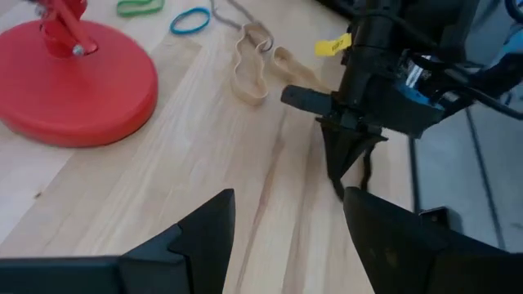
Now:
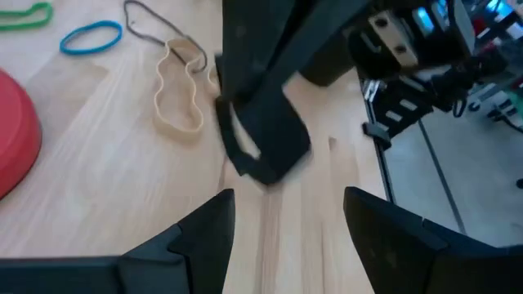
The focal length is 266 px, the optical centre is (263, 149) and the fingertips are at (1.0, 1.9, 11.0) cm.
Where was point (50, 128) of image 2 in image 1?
[166, 86]
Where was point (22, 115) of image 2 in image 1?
[152, 76]
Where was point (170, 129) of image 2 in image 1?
[243, 94]
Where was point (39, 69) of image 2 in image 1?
[158, 44]
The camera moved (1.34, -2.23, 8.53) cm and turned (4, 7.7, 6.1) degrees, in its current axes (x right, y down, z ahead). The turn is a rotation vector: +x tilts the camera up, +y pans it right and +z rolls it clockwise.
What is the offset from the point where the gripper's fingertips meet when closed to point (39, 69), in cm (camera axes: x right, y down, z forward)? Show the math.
Match in image 1: (158, 44)
Lens distortion: small
Corrected for the turn = (158, 44) rotated by (-4, -7.7, -6.1) degrees = (107, 73)
Parallax in x = 107 - 39 = 68 px
Pixels from centre = 107 - 263 = -156 px
Depth = (focal length * move right - pixels from centre * move ahead) / parallax = (266 * 1.34 - (-156) * 8.53) / 68 = (356.44 - (-1330.68)) / 68 = 1687.12 / 68 = 24.8 cm
Right of the camera ≈ -21.2 cm
Down from the camera ≈ -7.6 cm
From the fingertips = (right, down, depth) - fingertips = (-21.2, -7.6, 24.8) - (1.0, 1.9, 11.0) = (-22.2, -9.5, 13.8) cm
Between the fingers? no
